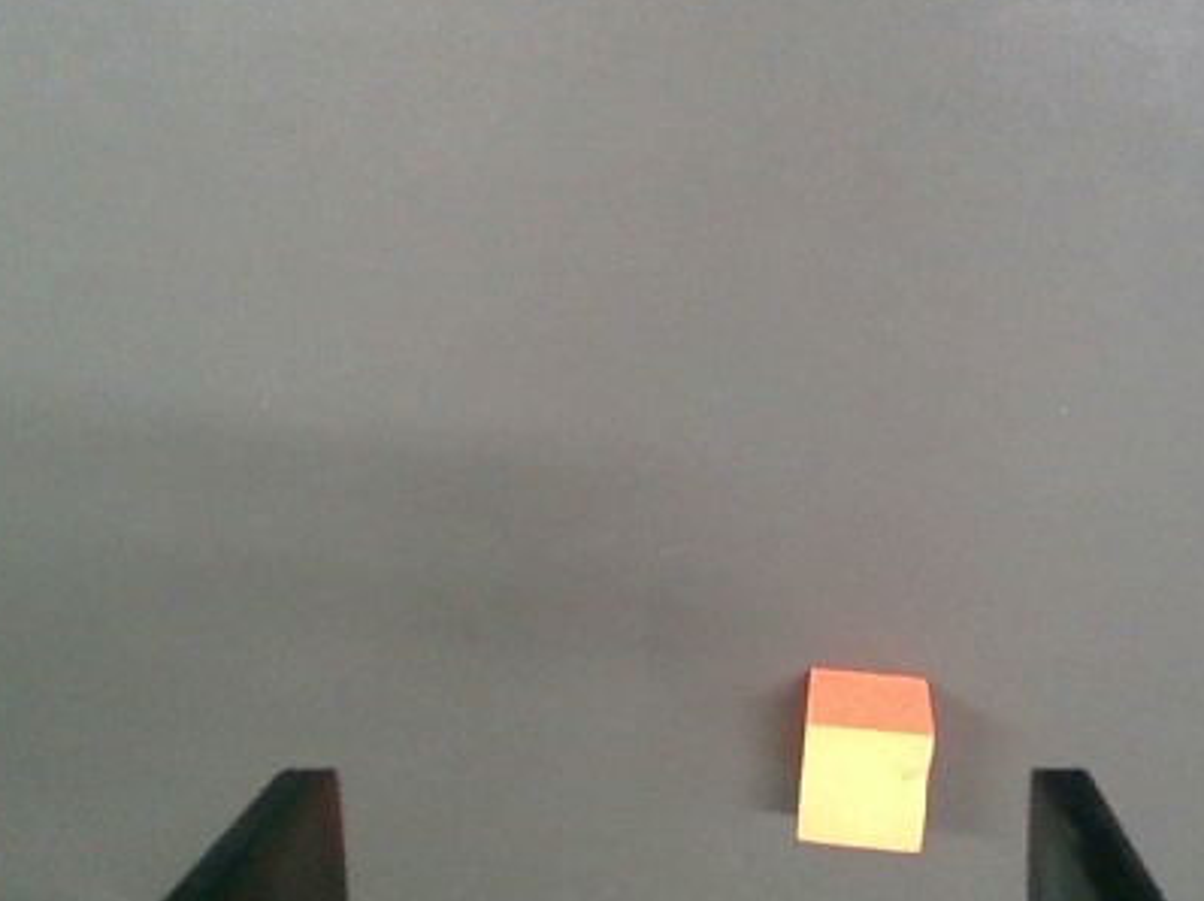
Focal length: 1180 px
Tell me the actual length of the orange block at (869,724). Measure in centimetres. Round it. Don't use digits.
Eight centimetres.
